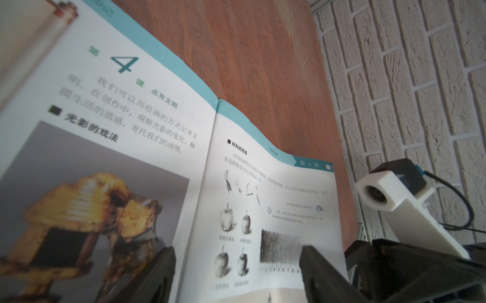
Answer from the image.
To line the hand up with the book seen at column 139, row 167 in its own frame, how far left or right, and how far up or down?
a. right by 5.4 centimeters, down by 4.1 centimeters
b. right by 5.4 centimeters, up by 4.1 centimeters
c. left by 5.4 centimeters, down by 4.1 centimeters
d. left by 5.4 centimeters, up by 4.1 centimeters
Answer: d
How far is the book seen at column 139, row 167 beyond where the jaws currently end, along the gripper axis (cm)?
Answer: 1.5 centimeters
